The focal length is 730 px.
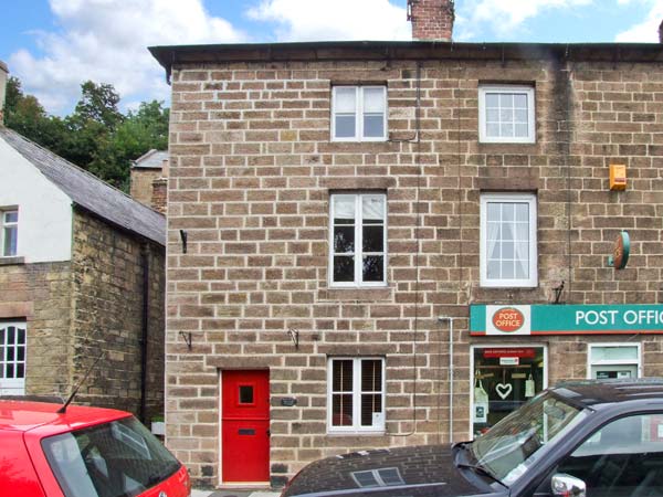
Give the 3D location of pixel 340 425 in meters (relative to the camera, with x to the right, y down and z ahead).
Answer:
(0.15, 2.91, 11.91)

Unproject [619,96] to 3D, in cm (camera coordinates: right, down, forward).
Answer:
(493, -260, 1241)

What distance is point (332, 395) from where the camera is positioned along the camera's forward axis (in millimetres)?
11953

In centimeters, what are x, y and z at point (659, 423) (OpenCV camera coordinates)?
(189, 101, 418)

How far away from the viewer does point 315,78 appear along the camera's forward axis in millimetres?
12453

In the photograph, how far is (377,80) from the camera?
12.4 m

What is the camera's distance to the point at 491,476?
14.3 ft

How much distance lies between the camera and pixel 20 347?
13.4 meters

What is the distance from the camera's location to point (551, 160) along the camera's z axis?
1222 cm

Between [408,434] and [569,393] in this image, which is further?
[408,434]

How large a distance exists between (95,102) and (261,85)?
4733 cm

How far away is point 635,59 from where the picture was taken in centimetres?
1245

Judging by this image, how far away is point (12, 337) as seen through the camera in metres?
13.4

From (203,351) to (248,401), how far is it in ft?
3.68

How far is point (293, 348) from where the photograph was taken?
11.9m

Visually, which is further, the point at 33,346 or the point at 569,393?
the point at 33,346

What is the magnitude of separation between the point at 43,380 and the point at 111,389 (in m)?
1.74

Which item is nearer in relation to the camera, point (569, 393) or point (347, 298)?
point (569, 393)

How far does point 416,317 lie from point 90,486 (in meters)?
8.22

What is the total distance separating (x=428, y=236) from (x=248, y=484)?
16.6ft

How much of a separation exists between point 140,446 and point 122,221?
35.6 feet
